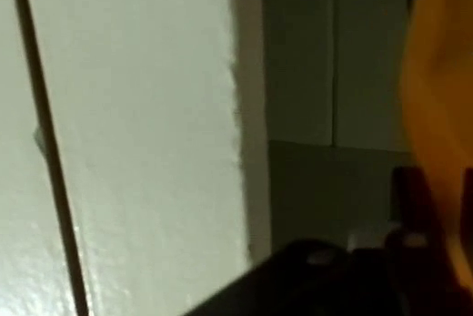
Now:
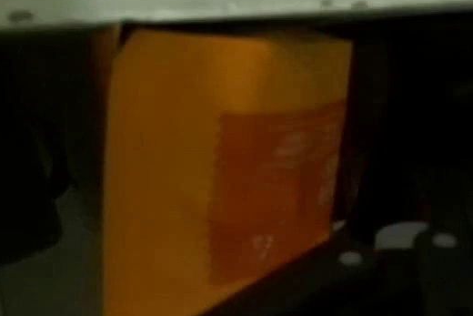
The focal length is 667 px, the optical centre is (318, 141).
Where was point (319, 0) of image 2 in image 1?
out of view
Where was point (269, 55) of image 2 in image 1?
out of view
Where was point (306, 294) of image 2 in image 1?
on the gripper
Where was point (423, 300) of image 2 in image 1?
on the gripper
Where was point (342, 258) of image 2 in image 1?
on the gripper
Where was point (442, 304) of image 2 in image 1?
on the gripper
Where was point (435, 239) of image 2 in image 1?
on the gripper
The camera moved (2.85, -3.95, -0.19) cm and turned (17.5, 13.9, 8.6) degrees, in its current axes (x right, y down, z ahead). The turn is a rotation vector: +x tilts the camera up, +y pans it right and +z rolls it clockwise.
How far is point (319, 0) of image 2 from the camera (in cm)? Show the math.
In image 1: out of view, so can't triangulate
Depth: about 14.2 cm
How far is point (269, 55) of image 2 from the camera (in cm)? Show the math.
In image 1: out of view, so can't triangulate
Depth: about 15.0 cm
